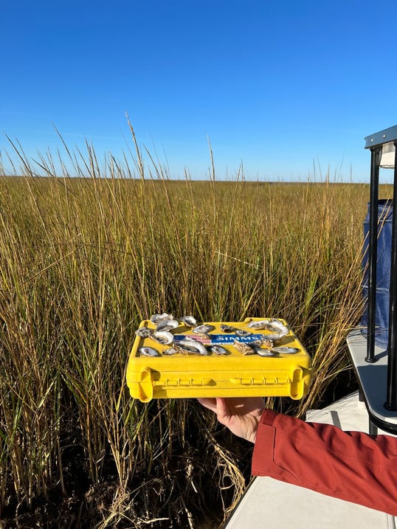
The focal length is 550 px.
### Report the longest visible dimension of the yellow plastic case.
350 mm or so.

